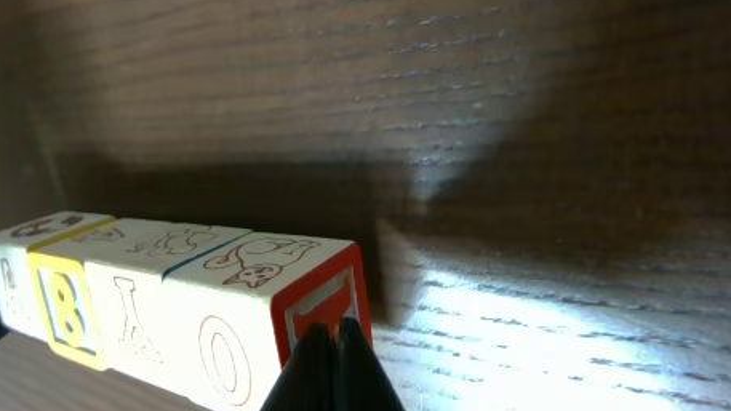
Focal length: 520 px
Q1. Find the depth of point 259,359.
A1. 0.093m

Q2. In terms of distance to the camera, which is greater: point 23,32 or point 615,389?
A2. point 23,32

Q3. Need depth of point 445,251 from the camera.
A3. 0.110m

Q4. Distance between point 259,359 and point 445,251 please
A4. 0.043m

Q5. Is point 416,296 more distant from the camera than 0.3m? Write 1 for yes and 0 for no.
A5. 0

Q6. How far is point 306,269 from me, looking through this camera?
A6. 0.099m

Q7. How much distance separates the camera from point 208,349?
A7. 0.100m

